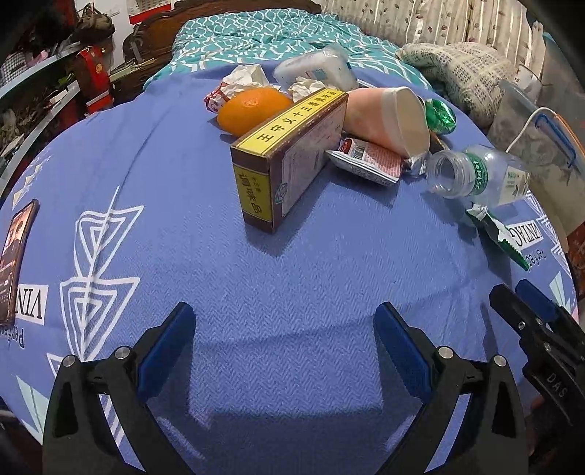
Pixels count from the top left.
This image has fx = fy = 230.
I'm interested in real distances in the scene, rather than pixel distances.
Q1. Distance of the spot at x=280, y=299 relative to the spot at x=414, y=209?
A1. 13.1 cm.

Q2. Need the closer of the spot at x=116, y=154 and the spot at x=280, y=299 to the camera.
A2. The spot at x=280, y=299.

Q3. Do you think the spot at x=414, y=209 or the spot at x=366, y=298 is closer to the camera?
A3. The spot at x=366, y=298.

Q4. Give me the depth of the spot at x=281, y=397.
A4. 9.5 cm.

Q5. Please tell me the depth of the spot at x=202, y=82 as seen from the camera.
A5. 32.2 cm.

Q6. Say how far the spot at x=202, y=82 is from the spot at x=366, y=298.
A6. 44.8 cm.

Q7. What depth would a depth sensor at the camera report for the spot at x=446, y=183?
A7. 14.6 cm.

